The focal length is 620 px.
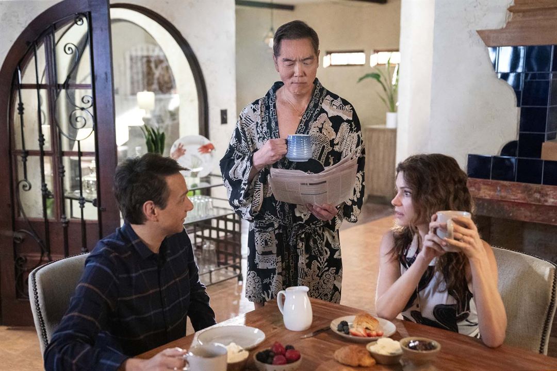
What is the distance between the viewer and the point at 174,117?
906 cm

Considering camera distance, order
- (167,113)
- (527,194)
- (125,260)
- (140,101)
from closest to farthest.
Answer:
(125,260) → (527,194) → (140,101) → (167,113)

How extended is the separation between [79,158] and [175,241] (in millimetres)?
1902

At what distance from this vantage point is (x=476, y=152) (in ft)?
10.8

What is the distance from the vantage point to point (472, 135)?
331 centimetres

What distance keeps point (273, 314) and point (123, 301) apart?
16.0 inches

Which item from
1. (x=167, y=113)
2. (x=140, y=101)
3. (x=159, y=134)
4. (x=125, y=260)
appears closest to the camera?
(x=125, y=260)

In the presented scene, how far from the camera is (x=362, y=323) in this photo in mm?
1546

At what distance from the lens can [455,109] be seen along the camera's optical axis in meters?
3.35

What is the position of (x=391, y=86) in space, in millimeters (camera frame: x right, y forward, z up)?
(1457, 8023, 1277)

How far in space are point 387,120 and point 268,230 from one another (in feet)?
18.5

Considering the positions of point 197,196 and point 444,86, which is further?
point 197,196

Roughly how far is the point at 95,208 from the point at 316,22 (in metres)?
6.37

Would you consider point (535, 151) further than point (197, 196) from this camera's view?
No

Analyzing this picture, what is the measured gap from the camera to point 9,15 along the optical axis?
3.51 meters

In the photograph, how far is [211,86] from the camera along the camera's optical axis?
15.3ft

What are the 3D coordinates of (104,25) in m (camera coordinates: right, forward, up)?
(-0.90, 3.20, 0.83)

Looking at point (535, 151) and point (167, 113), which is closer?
point (535, 151)

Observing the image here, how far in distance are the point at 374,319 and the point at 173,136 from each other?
25.2 feet

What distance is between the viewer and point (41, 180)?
361 centimetres

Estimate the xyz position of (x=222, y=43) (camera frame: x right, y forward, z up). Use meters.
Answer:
(-0.43, 4.67, 1.07)

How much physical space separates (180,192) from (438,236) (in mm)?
686

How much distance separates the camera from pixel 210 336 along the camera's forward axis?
1532mm
